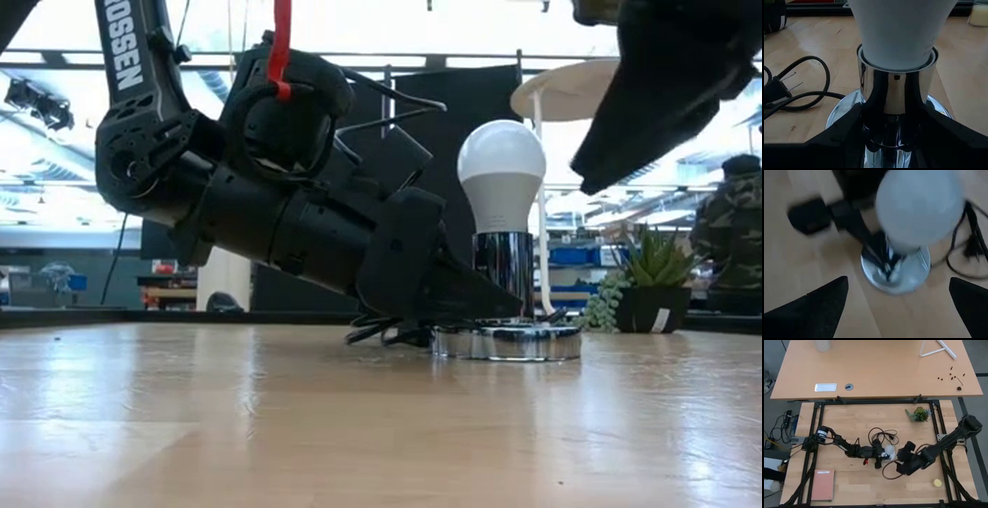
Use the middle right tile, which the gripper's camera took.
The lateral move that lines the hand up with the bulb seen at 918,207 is 1 cm right.
